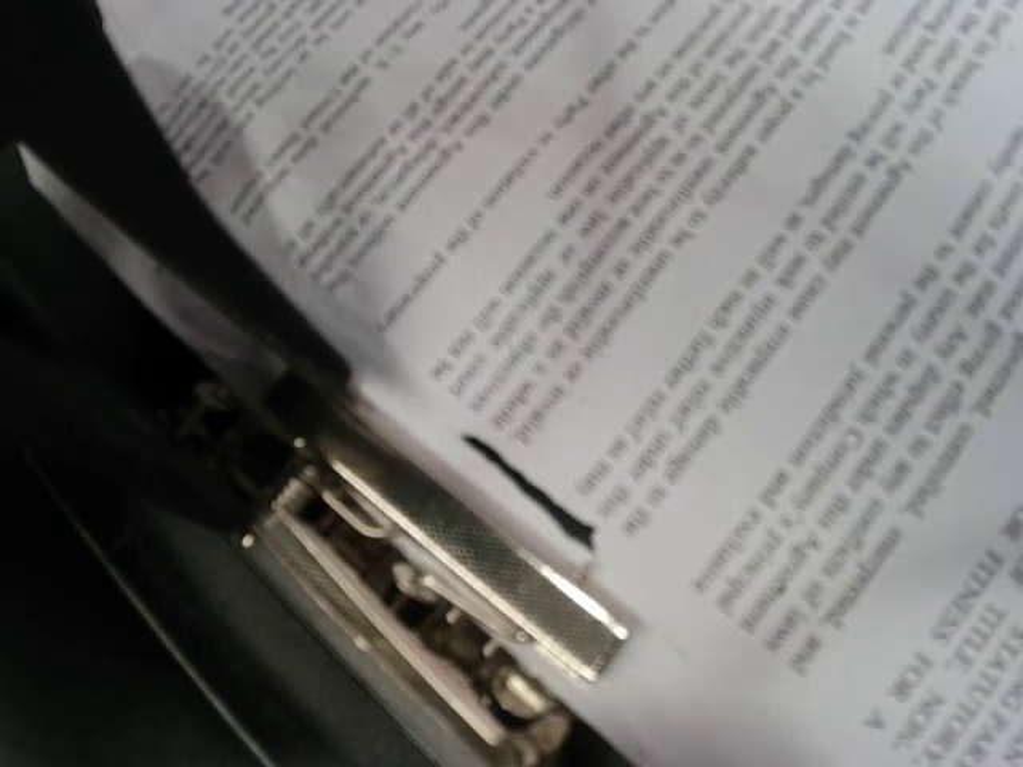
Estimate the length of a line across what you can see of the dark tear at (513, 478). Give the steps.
Physical size ≈ 2.5 cm
Opposite edges: (465, 440), (592, 540)
Size in pixels = √((592 − 465)² + (540 − 440)²) = 162 px
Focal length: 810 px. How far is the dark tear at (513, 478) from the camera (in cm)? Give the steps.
Depth = focal length × physical size ÷ size in pixels = 810 × 2.5 ÷ 162 = 12.5 cm
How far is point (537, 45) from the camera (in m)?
0.141
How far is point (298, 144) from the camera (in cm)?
14.8
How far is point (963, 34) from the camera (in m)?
0.119
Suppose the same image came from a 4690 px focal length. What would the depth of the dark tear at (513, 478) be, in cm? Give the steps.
Depth = focal length × physical size ÷ size in pixels = 4690 × 2.5 ÷ 162 = 72.4 cm
